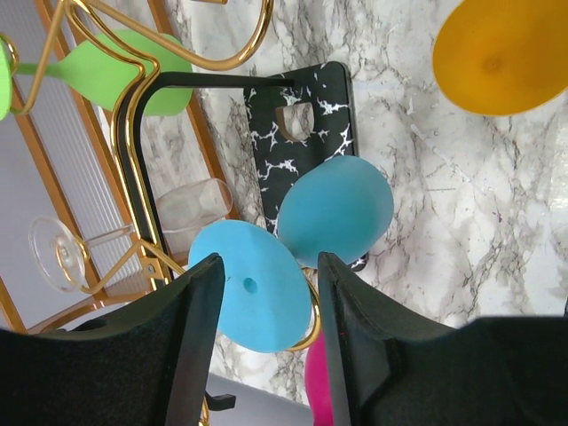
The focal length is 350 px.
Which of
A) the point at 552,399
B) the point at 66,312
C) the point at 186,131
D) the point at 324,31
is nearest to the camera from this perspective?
the point at 552,399

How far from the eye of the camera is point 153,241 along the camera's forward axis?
0.23m

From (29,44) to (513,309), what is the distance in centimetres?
73.0

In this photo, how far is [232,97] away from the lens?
487 mm

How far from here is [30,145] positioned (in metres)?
0.46

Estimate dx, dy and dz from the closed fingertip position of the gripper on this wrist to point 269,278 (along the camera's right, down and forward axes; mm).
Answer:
(-2, 11, 23)

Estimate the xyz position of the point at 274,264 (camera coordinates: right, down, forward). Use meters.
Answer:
(-0.006, 0.022, 0.167)

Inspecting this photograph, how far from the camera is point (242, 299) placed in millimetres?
184

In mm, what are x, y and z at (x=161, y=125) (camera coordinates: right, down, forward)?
(-201, -148, 557)

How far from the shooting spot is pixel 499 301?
412 millimetres

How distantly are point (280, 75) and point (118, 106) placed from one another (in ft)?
0.85

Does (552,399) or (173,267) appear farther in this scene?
(173,267)

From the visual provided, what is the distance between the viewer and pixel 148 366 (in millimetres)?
68

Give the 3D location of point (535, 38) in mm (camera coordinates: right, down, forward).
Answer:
(183, -132, 254)

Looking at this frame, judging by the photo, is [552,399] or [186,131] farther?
[186,131]

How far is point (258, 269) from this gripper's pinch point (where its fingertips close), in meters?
0.03

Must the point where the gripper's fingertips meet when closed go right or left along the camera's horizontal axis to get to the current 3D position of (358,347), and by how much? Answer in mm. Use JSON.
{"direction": "right", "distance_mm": 22}

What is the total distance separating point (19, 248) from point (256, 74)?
0.40 m

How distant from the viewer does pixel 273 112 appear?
17.57 inches

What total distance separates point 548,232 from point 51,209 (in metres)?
0.63

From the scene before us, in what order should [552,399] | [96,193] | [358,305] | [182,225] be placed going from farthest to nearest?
[182,225] > [96,193] > [358,305] > [552,399]

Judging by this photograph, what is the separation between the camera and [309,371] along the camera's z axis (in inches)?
11.79

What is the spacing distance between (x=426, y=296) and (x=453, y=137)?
203 millimetres

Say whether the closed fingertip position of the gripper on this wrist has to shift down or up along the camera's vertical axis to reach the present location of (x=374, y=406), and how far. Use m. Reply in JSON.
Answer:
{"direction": "down", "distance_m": 0.018}

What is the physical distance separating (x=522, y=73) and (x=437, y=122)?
11.2 centimetres

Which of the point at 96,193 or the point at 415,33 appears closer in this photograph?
the point at 415,33

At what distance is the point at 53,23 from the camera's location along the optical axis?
0.20 metres
